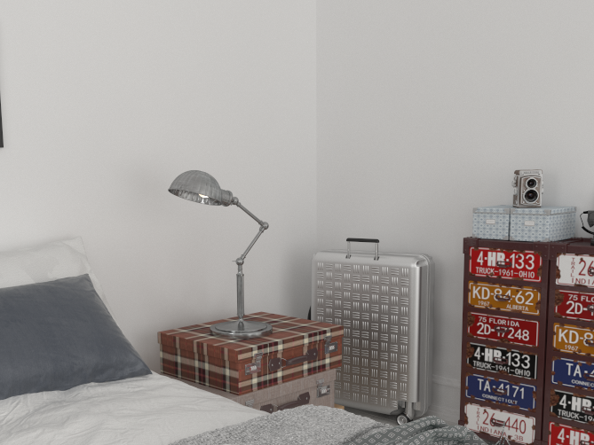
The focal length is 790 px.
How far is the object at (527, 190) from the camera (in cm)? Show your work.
Opposite edges: (527, 169), (527, 207)
Actual size: about 15.7 cm
Apparent size = 207 - 169 = 38 px
Depth = focal length * actual size / apparent size = 790 * 15.7 / 38 = 326.4 cm
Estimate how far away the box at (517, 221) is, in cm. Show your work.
Opposite edges: (472, 223), (575, 223)
Actual size: about 43.3 cm
Apparent size = 575 - 472 = 103 px
Depth = focal length * actual size / apparent size = 790 * 43.3 / 103 = 332.1 cm
